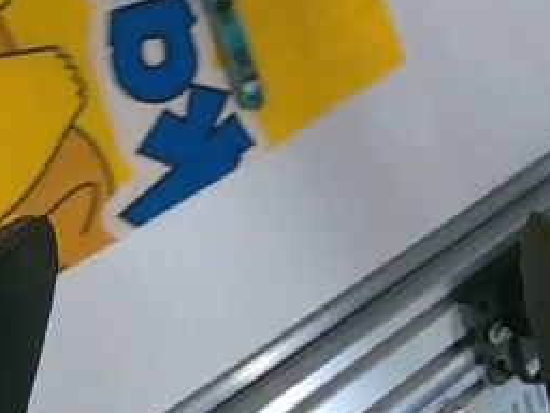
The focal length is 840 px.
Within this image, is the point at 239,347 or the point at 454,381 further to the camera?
the point at 454,381

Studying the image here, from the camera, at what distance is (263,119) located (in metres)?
0.40

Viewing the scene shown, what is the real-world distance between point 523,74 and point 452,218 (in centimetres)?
9.7

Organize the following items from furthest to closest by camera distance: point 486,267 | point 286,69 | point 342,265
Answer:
point 486,267, point 342,265, point 286,69

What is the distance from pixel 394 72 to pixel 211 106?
0.11 metres

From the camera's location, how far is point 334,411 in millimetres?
456

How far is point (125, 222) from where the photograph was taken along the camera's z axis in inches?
14.67

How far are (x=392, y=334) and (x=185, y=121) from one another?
0.577ft

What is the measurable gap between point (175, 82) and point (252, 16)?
0.05 m

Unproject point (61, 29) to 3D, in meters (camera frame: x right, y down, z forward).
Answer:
(-0.088, -0.073, 0.341)

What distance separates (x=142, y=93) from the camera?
1.199 feet

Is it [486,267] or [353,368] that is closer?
[353,368]

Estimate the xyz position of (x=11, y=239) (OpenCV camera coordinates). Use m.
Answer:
(-0.041, 0.005, 0.132)

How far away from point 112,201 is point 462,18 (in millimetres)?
222

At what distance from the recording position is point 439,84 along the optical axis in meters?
0.46

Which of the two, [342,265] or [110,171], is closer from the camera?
[110,171]

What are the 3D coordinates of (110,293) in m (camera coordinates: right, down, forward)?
(-0.073, 0.038, 0.376)

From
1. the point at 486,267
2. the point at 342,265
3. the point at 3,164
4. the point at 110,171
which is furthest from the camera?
the point at 486,267

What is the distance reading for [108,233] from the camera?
369 mm

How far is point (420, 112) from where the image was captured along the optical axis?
1.486 feet

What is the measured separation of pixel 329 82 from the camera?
0.42 m

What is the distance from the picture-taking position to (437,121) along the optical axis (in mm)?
461

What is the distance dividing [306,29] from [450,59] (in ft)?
0.32
